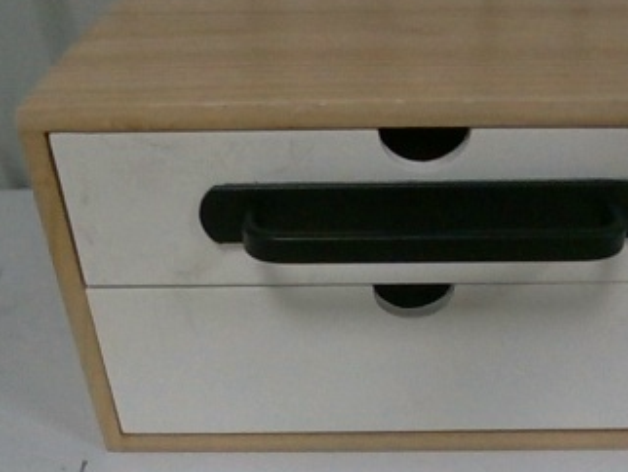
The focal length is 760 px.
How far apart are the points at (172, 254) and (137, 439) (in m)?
0.13
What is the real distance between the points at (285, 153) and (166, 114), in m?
0.05
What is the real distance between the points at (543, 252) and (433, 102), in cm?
8.2
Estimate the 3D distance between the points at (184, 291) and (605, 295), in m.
0.20
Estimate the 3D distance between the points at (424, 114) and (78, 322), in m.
0.20
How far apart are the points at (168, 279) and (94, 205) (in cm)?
5.1
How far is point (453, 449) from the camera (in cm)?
43.1
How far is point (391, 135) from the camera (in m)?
0.32
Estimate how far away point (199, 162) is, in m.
0.33
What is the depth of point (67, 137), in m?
0.33
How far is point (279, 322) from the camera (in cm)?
37.8
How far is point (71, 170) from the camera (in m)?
0.34
